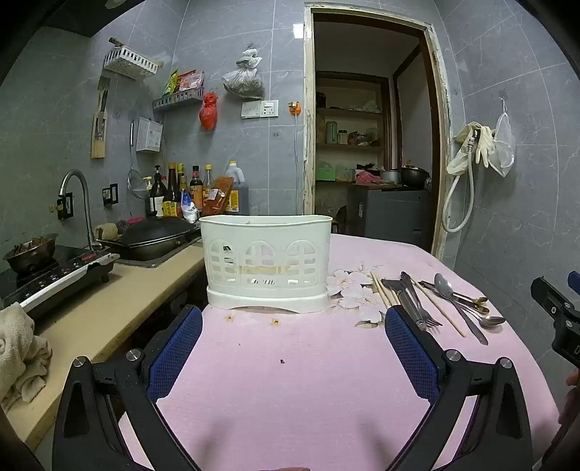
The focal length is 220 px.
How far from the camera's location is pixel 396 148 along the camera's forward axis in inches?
75.06

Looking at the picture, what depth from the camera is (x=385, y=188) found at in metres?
1.31

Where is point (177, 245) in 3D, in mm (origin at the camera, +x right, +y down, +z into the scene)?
(-329, 3, 584)

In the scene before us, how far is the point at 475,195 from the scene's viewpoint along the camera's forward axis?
0.80 meters

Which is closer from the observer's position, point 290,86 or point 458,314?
point 458,314

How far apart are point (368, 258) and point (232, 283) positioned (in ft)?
1.09

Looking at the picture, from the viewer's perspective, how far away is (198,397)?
15.5 centimetres

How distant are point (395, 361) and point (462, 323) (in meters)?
0.14

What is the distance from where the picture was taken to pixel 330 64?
1.73 m

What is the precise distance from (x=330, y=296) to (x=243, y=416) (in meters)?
0.24

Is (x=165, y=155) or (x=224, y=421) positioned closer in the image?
(x=224, y=421)

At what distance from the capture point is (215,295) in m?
0.31

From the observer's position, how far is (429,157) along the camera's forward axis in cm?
128.7

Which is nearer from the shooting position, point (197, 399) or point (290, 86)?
point (197, 399)

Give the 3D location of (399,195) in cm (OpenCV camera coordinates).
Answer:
(70.0, -31.6, 130.1)

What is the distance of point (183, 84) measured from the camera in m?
0.79

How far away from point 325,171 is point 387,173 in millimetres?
680

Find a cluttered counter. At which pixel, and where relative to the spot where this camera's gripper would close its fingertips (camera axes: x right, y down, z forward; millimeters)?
[109, 312], offset (-291, 73, 124)
